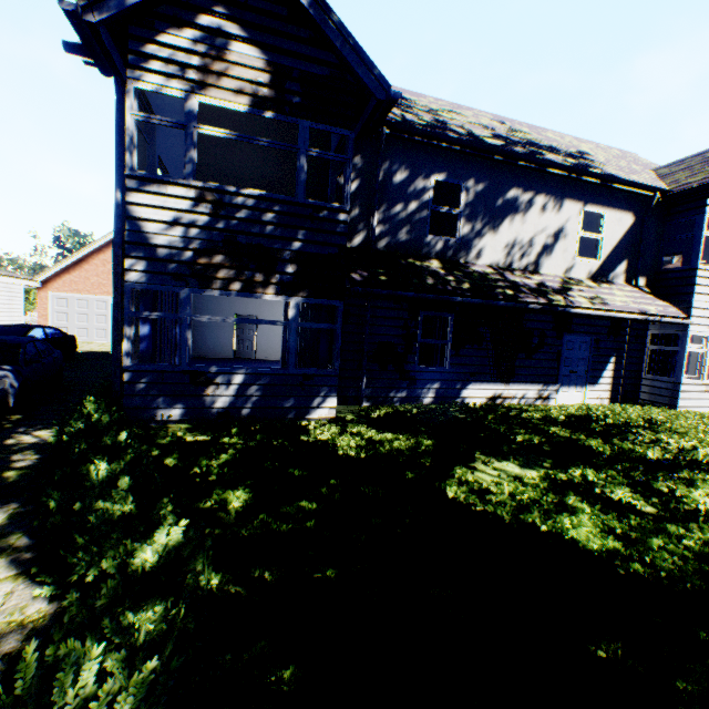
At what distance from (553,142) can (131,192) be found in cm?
1413

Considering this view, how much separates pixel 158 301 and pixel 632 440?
10.7 metres

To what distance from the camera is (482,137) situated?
32.6 feet

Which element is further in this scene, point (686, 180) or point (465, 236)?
point (686, 180)

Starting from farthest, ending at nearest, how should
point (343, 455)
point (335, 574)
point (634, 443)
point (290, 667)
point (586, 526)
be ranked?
point (634, 443) > point (343, 455) > point (586, 526) > point (335, 574) > point (290, 667)

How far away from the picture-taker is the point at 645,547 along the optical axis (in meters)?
4.16

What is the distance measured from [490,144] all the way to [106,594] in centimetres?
1137

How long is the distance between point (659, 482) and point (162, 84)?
36.7ft

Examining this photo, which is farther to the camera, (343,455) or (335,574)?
(343,455)

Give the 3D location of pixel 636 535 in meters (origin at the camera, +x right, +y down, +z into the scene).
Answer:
(3.53, 2.27, 4.44)

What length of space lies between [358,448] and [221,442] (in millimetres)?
2325

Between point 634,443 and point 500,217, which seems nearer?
point 634,443

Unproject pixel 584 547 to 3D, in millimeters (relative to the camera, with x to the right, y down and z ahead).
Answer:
(2652, 2230, 4090)

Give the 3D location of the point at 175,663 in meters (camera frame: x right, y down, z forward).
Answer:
(-1.05, 1.82, 2.09)

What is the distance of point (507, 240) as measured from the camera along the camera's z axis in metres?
10.0

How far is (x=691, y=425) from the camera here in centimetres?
952

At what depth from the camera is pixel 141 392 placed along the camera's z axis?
6.74 meters

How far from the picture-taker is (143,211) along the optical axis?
6.46m

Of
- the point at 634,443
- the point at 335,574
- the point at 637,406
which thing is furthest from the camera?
the point at 637,406

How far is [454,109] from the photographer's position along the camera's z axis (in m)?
13.4

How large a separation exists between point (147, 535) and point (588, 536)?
498 cm

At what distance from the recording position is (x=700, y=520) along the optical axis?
16.2 feet

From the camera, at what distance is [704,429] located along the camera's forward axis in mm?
9398
